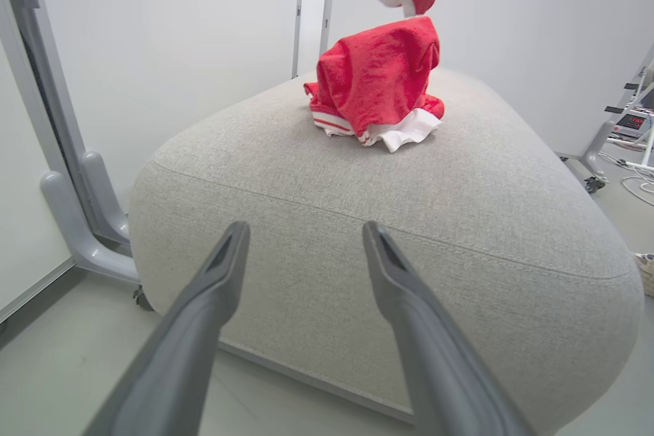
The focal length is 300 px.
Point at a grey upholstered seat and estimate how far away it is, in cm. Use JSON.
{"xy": [353, 182], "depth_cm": 28.7}
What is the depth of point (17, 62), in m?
0.38
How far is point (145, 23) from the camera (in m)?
0.57
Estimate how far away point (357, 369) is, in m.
0.32
